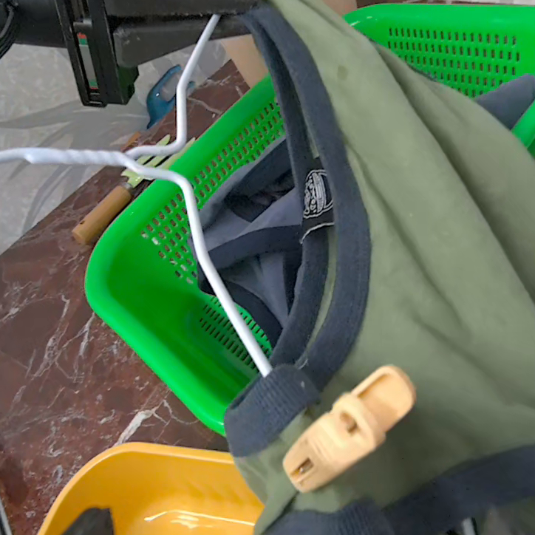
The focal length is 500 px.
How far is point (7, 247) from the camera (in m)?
0.729
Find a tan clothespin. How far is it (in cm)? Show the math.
Pixel: (346, 434)
Edge pixels: (287, 475), (411, 382)
Span in pixels = sqrt((411 - 287)^2 + (475 - 382)^2) = 155 px
Actual span: about 4.2 cm
Distance from the camera = focal length * actual span / span in pixels = 500 * 4.2 / 155 = 13.5 cm
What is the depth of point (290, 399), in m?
0.160
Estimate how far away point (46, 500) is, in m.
0.390
